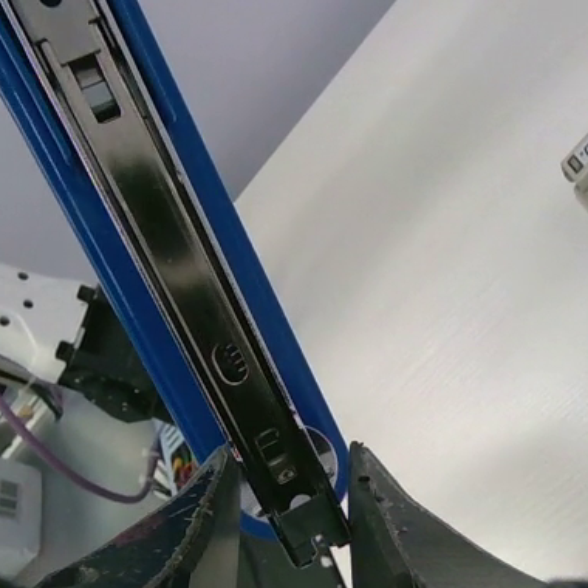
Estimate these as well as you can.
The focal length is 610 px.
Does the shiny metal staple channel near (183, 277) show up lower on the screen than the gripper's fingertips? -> no
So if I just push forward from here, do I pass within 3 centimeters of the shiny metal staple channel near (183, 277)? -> no
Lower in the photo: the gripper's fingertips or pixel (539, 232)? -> the gripper's fingertips
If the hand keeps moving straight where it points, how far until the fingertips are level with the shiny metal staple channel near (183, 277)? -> 1.6 centimeters
